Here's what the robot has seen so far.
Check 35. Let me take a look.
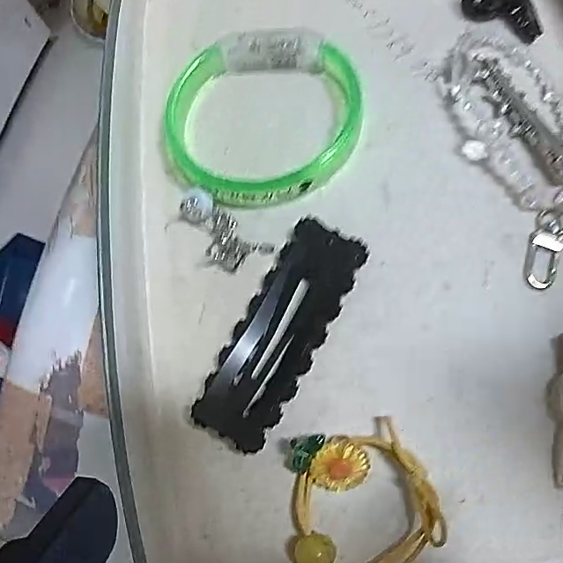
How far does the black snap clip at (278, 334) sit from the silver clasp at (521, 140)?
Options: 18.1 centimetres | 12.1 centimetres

12.1 centimetres

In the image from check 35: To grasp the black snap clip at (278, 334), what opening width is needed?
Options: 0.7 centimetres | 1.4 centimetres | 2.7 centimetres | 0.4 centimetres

2.7 centimetres

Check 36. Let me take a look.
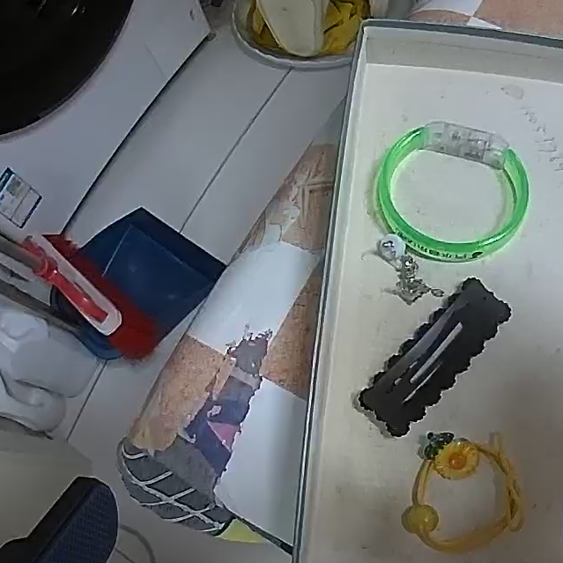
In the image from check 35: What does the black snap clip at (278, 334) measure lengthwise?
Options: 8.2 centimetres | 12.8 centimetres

8.2 centimetres

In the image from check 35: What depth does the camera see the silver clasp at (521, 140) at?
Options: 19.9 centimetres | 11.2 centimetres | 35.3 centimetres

19.9 centimetres

